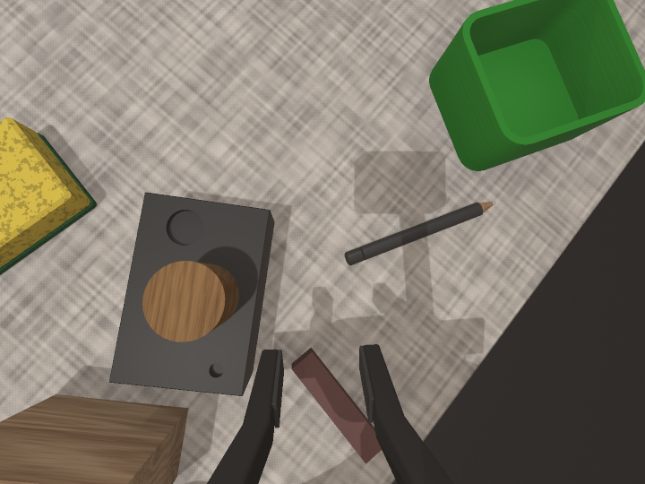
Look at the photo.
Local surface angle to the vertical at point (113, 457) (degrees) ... 0
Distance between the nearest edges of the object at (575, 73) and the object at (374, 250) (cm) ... 2.2
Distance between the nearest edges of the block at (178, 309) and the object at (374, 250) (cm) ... 4.6
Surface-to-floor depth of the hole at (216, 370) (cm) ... 0.4
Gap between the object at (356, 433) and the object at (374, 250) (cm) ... 5.6
